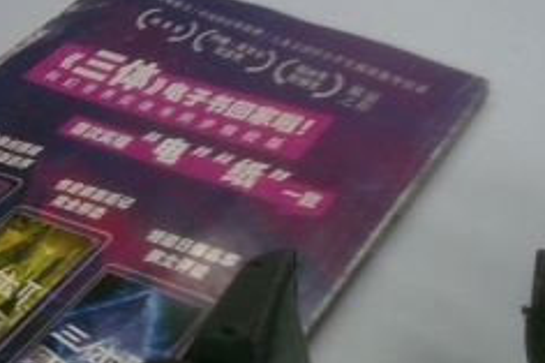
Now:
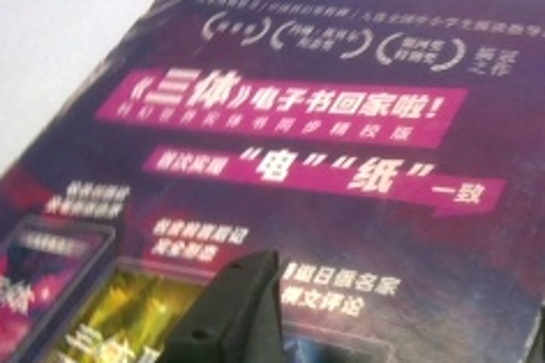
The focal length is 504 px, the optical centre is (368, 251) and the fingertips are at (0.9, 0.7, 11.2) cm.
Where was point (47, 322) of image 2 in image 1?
out of view
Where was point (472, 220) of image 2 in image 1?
[304, 221]
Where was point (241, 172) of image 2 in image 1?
[140, 151]
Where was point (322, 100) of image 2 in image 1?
[221, 103]
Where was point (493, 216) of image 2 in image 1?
[320, 220]
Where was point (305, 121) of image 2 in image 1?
[203, 118]
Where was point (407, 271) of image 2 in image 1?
[247, 251]
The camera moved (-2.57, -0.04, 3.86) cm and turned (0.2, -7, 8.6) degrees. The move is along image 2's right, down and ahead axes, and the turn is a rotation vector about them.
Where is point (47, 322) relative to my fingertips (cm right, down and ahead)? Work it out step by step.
In image 1: out of view, so can't triangulate
Depth by eye ≈ 14.2 cm
Right of the camera = (x − centre x) × depth ÷ focal length = (47 − 368) × 14.2 ÷ 504 = -9.0 cm
Down from the camera = (y − centre y) × depth ÷ focal length = (322 − 251) × 14.2 ÷ 504 = 2.0 cm
Offset = (right, down, depth) − fingertips = (-9.0, 2.0, 14.2) − (0.9, 0.7, 11.2) = (-9.9, 1.3, 3.0) cm
Would the fingertips close on that exact spot? no
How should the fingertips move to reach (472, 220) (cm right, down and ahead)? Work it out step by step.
In image 1: (304, 221)
Lens distortion: small
With the camera's turn undone = (304, 221) rotated by (-0.2, 7, -8.6) degrees = (362, 228)
Shift in x = 362 − 472 = -110 px
Pixels from centre = 362 − 368 = -6 px
Depth = (focal length × move right − pixels from centre × move ahead) ÷ shift = (504 × (-2.57) − (-6) × 3.86) ÷ (-110) = (-1295.28 − (-23.16)) ÷ (-110) = -1272.12 ÷ (-110) = 11.6 cm
Right of the camera = (x − centre x) × depth ÷ focal length = (472 − 368) × 11.6 ÷ 504 = 2.4 cm
Down from the camera = (y − centre y) × depth ÷ focal length = (220 − 251) × 11.6 ÷ 504 = -0.7 cm
Offset = (right, down, depth) − fingertips = (2.4, -0.7, 11.6) − (0.9, 0.7, 11.2) = (1.5, -1.4, 0.4) cm
Would the fingertips close on that exact spot? maybe
